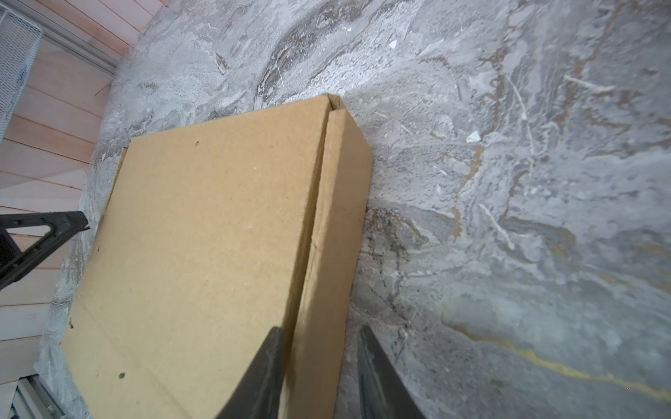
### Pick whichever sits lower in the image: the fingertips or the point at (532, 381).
The point at (532, 381) is lower in the image.

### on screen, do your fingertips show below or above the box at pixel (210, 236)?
In the image, the fingertips are below the box at pixel (210, 236).

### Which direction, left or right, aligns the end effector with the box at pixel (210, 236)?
Left, as far as I can tell.

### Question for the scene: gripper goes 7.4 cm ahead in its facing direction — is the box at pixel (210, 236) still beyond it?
no

